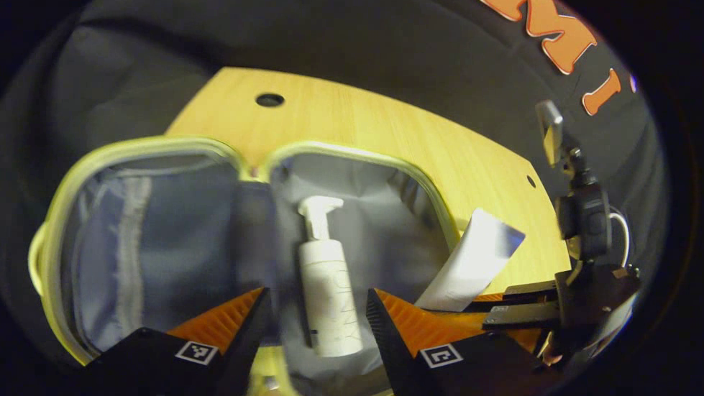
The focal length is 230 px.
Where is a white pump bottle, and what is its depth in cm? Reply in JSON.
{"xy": [326, 292], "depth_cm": 19.2}
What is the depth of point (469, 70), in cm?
36.8
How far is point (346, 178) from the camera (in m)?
0.268
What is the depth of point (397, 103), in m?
0.492
